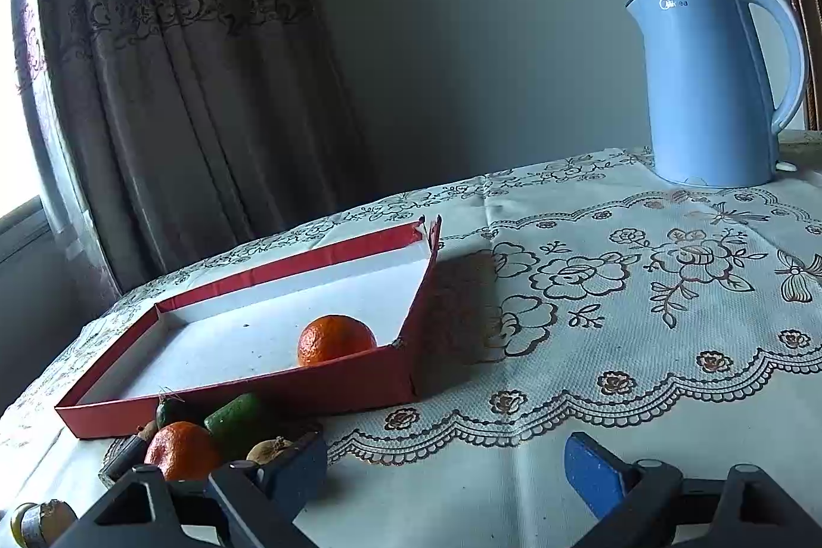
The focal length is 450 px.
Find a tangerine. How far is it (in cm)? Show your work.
Location: (329, 337)
Endpoints: (298, 346), (367, 327)
Apparent size = sqrt((367 - 298)**2 + (346 - 327)**2) = 72 px
Physical size ~ 3.8 cm
Depth = focal length * physical size / apparent size = 450 * 3.8 / 72 = 23.8 cm
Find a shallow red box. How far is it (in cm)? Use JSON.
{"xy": [223, 340], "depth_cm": 34.8}
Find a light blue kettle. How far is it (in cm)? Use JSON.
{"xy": [717, 124], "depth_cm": 34.9}
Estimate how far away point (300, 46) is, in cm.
106.2
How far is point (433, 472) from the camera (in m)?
0.18
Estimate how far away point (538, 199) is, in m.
0.45
